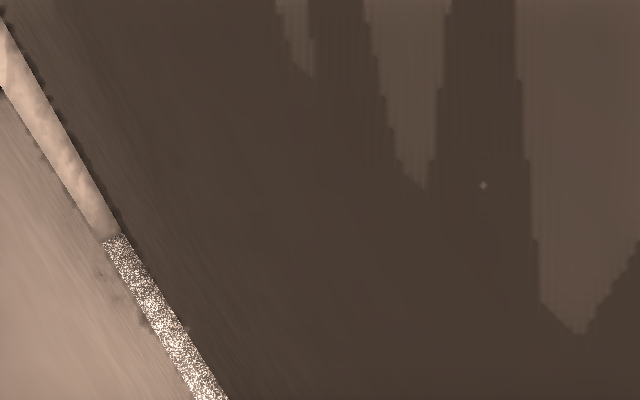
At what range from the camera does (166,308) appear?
2.36 m

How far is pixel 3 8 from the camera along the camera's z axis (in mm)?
1261

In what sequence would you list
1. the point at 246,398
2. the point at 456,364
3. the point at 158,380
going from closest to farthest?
the point at 456,364 < the point at 158,380 < the point at 246,398

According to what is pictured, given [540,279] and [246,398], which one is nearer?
[540,279]

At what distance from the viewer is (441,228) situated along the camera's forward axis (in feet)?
0.43

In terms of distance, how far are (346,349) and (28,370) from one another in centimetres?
13.8

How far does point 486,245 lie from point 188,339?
2.30 m

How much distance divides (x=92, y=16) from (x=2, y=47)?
1.57 metres

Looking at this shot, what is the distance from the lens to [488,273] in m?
0.12

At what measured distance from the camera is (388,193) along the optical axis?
0.14 m

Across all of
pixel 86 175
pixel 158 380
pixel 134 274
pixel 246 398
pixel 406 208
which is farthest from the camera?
pixel 134 274

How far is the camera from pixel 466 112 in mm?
102

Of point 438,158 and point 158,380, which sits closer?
point 438,158

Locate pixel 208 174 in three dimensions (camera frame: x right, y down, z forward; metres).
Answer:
(-0.062, -0.014, 0.321)

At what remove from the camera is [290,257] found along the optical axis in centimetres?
26.2

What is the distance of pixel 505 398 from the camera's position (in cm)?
14.9

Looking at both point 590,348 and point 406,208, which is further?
point 406,208

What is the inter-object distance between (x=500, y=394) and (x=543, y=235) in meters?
0.07

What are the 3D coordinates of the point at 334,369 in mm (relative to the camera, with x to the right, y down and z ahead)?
(8, 91, 307)

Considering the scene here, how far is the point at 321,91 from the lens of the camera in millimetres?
147

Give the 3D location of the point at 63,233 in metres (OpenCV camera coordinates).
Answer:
(-0.281, 0.037, 0.627)
